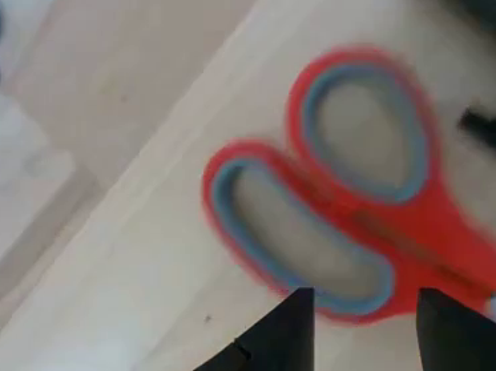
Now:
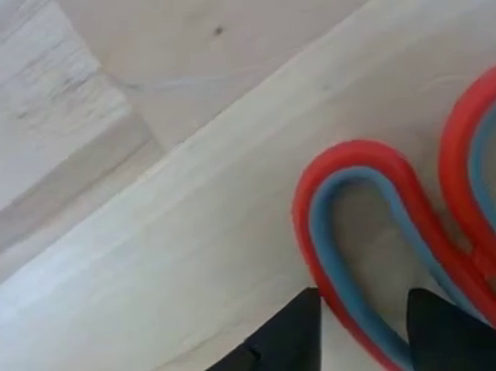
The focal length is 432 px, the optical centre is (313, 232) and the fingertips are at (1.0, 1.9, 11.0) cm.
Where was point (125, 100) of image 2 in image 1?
[71, 160]
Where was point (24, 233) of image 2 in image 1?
[17, 278]
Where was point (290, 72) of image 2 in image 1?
[180, 112]
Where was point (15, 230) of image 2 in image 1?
[9, 279]
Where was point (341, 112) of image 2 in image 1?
[220, 128]
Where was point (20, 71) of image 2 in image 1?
out of view
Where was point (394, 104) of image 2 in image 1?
[254, 112]
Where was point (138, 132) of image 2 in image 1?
[85, 180]
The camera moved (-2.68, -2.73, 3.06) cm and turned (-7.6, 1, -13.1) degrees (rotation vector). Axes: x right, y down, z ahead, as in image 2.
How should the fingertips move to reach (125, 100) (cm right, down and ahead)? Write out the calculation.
In image 1: (71, 160)
Lens distortion: small
Without the rotation = (71, 160) rotated by (7.6, -1, 13.1) degrees = (82, 41)
Disparity in y = 41 - 100 = -59 px
Pixels from centre = 41 - 232 = -191 px
Depth = (focal length * move down - pixels from centre * move ahead) / disparity = (432 * (-2.73) - (-191) * 3.06) / (-59) = (-1179.36 - (-584.46)) / (-59) = -594.9 / (-59) = 10.1 cm
Right of the camera = (x - centre x) * depth / focal length = (125 - 313) * 10.1 / 432 = -4.4 cm
Down from the camera = (y - centre y) * depth / focal length = (100 - 232) * 10.1 / 432 = -3.1 cm
From the fingertips = (right, down, depth) - fingertips = (-4.4, -3.1, 10.1) - (1.0, 1.9, 11.0) = (-5.4, -5.0, -0.9) cm
Would closing now pinch that exact spot? no
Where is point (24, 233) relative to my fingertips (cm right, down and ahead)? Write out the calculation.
In image 1: (17, 278)
Lens distortion: small
Without the rotation = (17, 278) rotated by (7.6, -1, 13.1) degrees = (8, 151)
Disparity in y = 151 - 233 = -82 px
Pixels from centre = 151 - 232 = -81 px
Depth = (focal length * move down - pixels from centre * move ahead) / disparity = (432 * (-2.73) - (-81) * 3.06) / (-82) = (-1179.36 - (-247.86)) / (-82) = -931.5 / (-82) = 11.4 cm
Right of the camera = (x - centre x) * depth / focal length = (24 - 313) * 11.4 / 432 = -7.6 cm
Down from the camera = (y - centre y) * depth / focal length = (233 - 232) * 11.4 / 432 = 0.0 cm
From the fingertips = (right, down, depth) - fingertips = (-7.6, 0.0, 11.4) - (1.0, 1.9, 11.0) = (-8.6, -1.9, 0.4) cm
Would closing now pinch that exact spot? no
